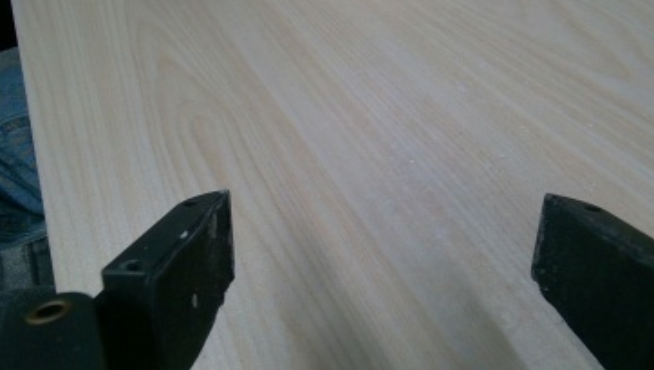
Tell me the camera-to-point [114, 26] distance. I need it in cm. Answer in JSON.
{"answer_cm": 22.6}
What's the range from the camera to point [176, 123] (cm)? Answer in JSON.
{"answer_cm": 18.2}
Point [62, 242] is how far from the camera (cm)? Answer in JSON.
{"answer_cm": 15.5}
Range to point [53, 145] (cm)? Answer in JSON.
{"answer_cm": 18.3}
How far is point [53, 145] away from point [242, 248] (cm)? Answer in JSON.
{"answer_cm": 10.8}
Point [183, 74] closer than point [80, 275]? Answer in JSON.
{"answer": false}
